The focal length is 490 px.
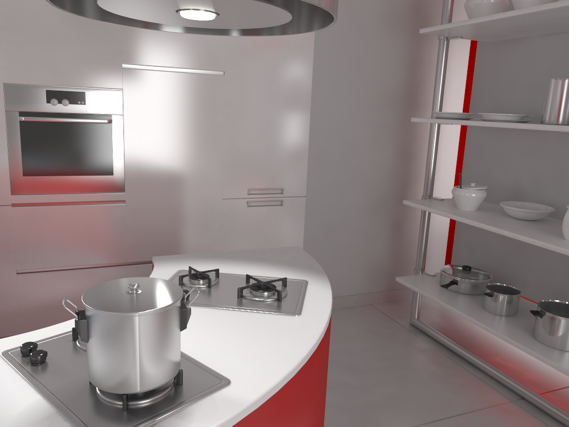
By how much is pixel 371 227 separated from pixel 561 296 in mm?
1346

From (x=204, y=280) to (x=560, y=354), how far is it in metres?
1.70

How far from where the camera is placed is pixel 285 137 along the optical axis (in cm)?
327

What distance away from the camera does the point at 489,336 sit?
335 centimetres

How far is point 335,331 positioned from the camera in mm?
3319

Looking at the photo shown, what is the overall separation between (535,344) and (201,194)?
6.66ft

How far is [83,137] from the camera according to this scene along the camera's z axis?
279 centimetres

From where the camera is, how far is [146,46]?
111 inches

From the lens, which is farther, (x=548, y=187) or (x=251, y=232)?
(x=251, y=232)

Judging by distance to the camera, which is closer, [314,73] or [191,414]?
[191,414]

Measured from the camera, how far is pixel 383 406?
2.49m

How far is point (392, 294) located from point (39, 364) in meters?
3.15

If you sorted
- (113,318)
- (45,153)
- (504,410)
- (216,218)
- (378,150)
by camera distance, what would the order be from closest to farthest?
(113,318), (504,410), (45,153), (216,218), (378,150)

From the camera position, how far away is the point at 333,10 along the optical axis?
3.42ft

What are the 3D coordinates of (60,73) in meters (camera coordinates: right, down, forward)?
(-1.22, -0.76, 2.68)

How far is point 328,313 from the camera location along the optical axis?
1.42m

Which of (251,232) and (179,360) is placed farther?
(251,232)

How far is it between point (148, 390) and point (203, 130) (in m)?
2.30

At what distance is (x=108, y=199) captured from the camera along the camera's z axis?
2.91 meters

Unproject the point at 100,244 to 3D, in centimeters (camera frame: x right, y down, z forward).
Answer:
(-110, 18, 295)

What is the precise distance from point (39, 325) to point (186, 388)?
2.30 metres

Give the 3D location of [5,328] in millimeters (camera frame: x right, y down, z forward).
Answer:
(-1608, 664, 2837)

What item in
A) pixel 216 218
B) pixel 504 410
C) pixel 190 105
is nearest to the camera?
pixel 504 410
